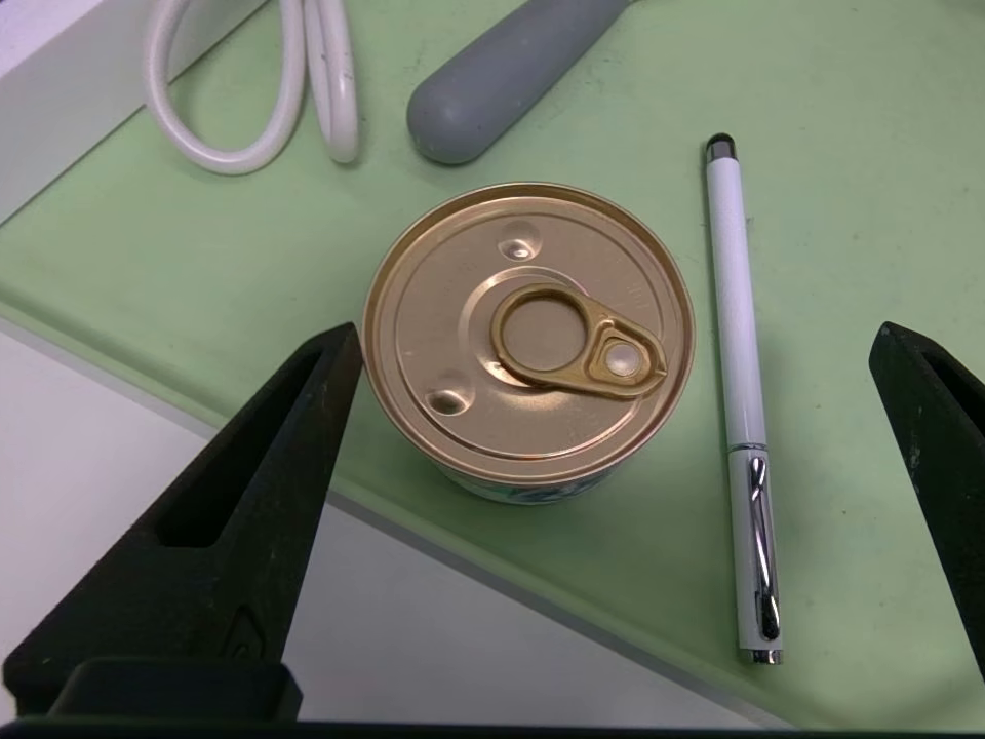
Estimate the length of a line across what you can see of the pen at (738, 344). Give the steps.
Real span ~ 13.8 cm
Opposite edges: (723, 133), (761, 663)
Span in the image = sqrt((761 - 723)**2 + (663 - 133)**2) = 531 px
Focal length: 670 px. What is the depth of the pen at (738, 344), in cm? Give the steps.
Depth = focal length * real span / span in the image = 670 * 13.8 / 531 = 17.4 cm
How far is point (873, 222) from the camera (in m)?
0.189
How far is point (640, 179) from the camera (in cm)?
19.1
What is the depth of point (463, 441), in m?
0.128
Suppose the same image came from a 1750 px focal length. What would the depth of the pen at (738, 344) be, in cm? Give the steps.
Depth = focal length * real span / span in the image = 1750 * 13.8 / 531 = 45.5 cm
